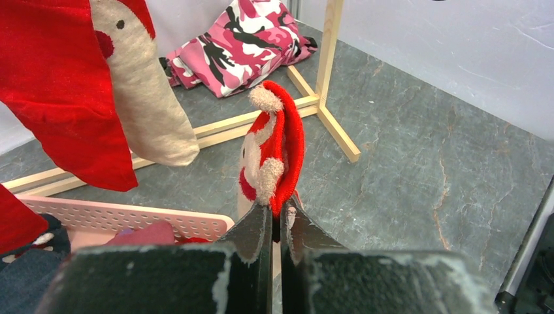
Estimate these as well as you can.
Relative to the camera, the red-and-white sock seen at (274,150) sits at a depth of 0.13 m.
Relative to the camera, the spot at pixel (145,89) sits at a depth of 0.26 m.
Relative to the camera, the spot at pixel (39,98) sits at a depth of 0.21 m.
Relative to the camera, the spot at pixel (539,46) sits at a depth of 0.49 m.
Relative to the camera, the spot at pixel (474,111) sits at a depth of 0.57 m.
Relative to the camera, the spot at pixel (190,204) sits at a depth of 0.43 m.
